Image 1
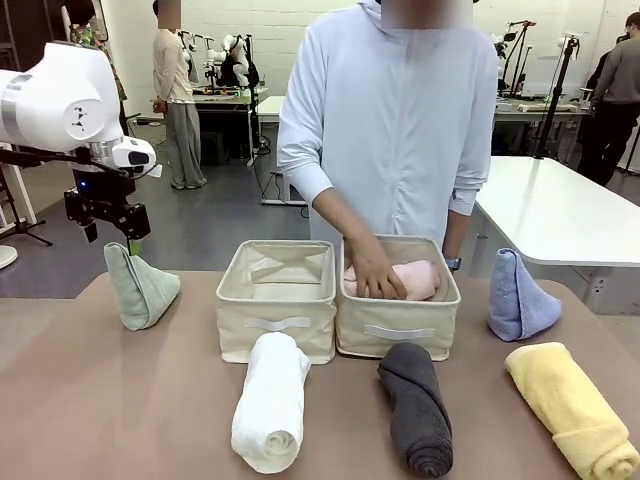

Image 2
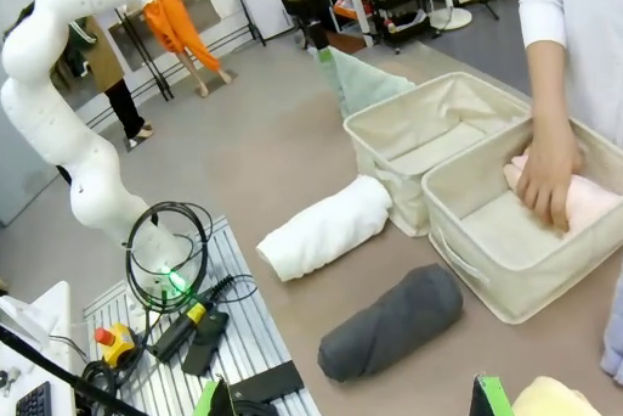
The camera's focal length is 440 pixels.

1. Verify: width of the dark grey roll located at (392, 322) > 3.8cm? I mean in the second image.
yes
